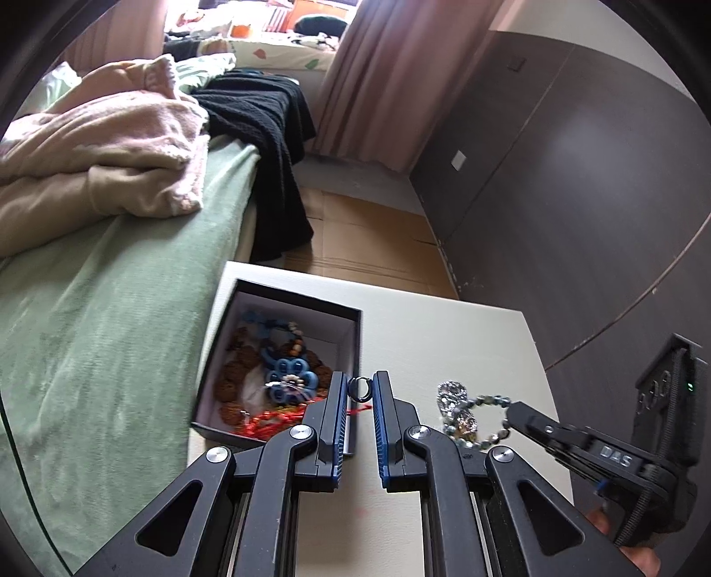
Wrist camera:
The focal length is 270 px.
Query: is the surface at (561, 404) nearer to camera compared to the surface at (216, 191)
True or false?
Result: False.
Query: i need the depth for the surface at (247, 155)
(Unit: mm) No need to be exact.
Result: Roughly 419 millimeters.
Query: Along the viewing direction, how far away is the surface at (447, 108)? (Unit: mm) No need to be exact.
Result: 1140 millimeters or so.
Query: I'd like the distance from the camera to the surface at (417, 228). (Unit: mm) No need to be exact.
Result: It's 1264 millimeters away.
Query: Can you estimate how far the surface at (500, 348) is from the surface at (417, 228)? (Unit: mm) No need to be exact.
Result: They're about 1038 millimeters apart.
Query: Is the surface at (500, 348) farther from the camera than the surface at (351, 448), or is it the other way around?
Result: The surface at (500, 348), I'd say.
